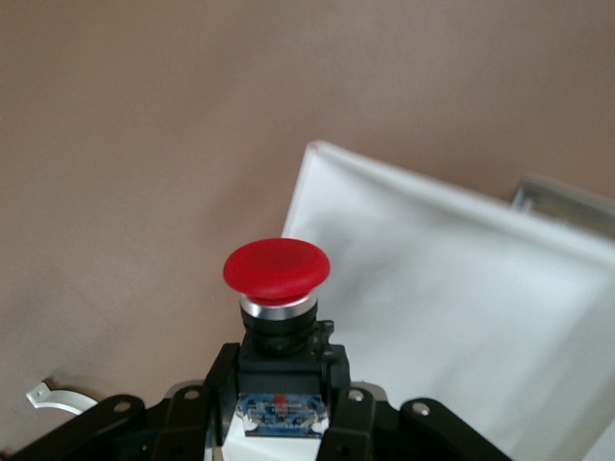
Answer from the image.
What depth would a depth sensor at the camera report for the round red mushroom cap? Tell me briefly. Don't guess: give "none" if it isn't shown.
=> Looks like 13.2 centimeters.
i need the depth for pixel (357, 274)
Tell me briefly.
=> Depth: 25.0 centimeters.
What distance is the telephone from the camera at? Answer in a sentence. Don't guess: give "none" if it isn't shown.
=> none
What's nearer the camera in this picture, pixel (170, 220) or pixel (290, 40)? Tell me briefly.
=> pixel (290, 40)
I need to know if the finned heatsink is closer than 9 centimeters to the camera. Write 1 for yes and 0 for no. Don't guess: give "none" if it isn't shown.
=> none
